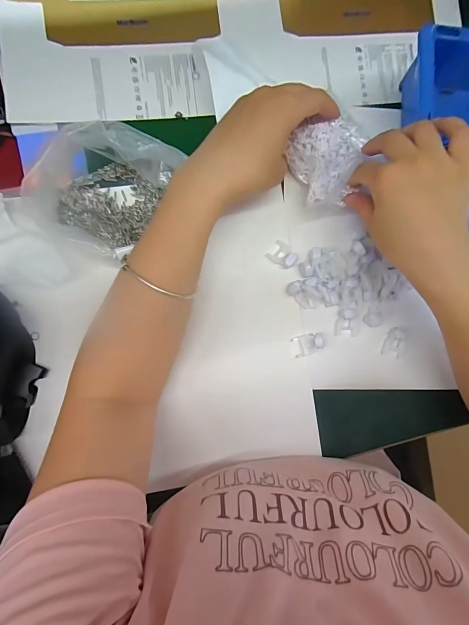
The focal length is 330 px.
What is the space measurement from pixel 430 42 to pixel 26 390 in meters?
0.486

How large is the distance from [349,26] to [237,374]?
0.407m

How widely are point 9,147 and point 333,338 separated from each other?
0.384 metres

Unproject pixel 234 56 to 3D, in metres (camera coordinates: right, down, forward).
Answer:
(0.003, -0.260, 0.357)

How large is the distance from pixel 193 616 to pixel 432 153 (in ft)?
1.113

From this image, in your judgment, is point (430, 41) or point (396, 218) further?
point (430, 41)

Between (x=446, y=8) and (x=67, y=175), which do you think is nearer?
(x=67, y=175)

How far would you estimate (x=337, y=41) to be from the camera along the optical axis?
380mm

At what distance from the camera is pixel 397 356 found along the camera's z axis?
340mm

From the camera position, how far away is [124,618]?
0.528 ft

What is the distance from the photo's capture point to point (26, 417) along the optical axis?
0.325 metres

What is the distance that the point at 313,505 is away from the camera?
0.818 feet

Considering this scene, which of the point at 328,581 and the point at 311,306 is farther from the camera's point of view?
the point at 311,306

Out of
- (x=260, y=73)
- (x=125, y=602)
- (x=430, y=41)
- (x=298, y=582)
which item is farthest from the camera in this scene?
(x=260, y=73)

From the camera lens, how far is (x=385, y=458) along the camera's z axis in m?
0.459

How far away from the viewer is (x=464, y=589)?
0.614ft

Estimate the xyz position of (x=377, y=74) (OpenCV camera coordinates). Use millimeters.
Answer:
(163, -265, 378)

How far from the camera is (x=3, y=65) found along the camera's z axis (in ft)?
1.195

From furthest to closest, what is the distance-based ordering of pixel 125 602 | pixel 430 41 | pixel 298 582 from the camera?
pixel 430 41
pixel 298 582
pixel 125 602

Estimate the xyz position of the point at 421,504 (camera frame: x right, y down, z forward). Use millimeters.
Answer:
(156, 160, 253)

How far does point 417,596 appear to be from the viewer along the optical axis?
0.624 ft

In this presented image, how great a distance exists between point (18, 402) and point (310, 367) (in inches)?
11.05

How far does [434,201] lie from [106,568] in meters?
0.317
